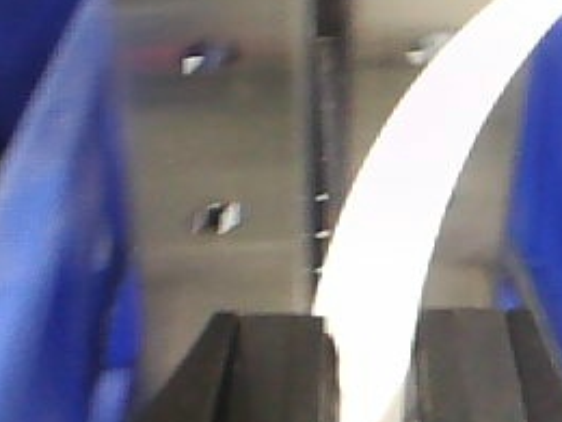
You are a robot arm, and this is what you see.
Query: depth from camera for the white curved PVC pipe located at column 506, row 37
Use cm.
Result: 12
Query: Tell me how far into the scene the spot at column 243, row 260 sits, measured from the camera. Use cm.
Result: 30
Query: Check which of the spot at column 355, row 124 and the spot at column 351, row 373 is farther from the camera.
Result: spot at column 355, row 124
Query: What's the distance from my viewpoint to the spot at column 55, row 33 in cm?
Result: 68
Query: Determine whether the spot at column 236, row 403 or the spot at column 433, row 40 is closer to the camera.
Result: spot at column 236, row 403
